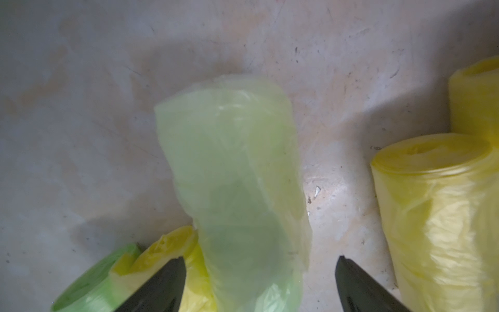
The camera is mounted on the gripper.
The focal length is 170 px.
> Which vertical edge of the frame is the closest one to the green roll near (x=91, y=295), right or left? Answer in JSON.
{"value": "left"}
> If this photo were rotated 90 degrees clockwise, would the green roll near (x=91, y=295) end up below or above the yellow roll near (x=435, y=173)? Answer in JSON.
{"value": "above"}
> Were the photo printed and hung upside down on a wall, which of the yellow roll near (x=435, y=173) or the green roll near (x=91, y=295) would be seen nearer the ceiling? Answer in JSON.
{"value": "the green roll"}
> If this photo were cropped to just its right half, would most of the yellow roll near (x=435, y=173) survive the crop? Answer in JSON.
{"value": "yes"}
